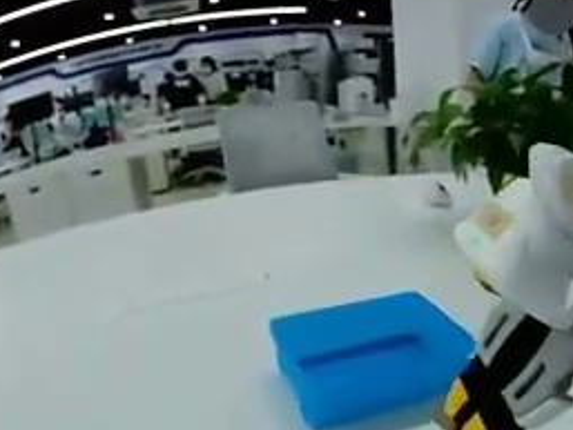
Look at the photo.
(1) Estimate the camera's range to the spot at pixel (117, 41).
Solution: about 507.6 cm
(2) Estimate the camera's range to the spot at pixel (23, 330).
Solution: about 60.7 cm
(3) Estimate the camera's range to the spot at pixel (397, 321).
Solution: about 48.5 cm
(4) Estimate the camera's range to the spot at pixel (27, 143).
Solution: about 451.7 cm
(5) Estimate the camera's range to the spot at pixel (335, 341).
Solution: about 46.8 cm
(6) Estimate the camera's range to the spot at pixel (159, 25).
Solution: about 504.9 cm
